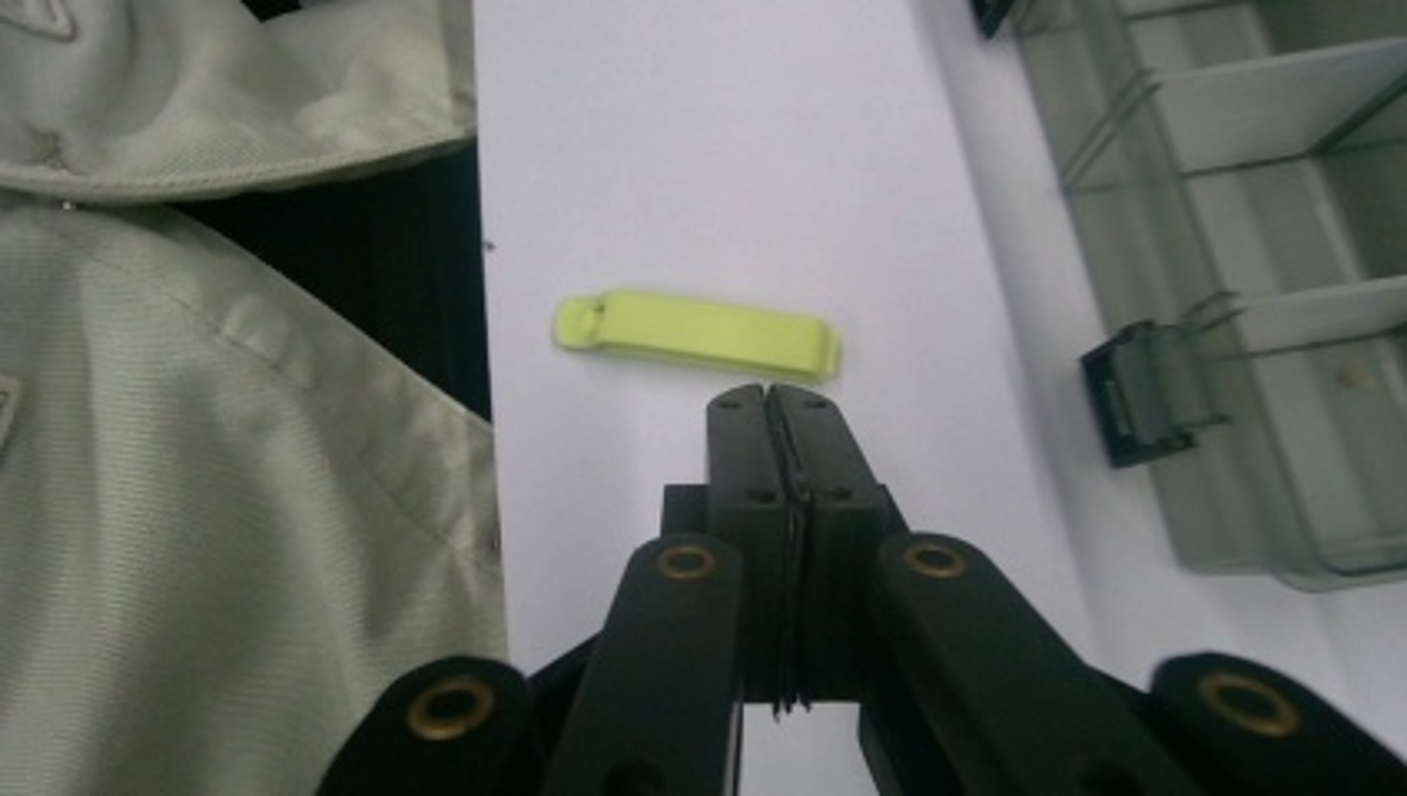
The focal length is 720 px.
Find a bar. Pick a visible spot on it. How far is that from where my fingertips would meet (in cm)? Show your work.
Where the fingertips would meet: pixel (759, 440), depth ≈ 11.2 cm
Bar: pixel (698, 333), depth ≈ 17.0 cm
Ahead = object depth - fingertip depth = 17.0 - 11.2 = 5.8 cm
Right of the fingertips ≈ -1.0 cm
Down from the fingertips ≈ -2.2 cm
Straight-line distance = √(ahead² + right² + down²) = √(5.8² + (-1.0)² + (-2.2)²) = 6.3 cm
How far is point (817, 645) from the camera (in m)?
0.08
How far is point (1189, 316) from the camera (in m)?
0.14
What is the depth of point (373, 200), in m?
0.23
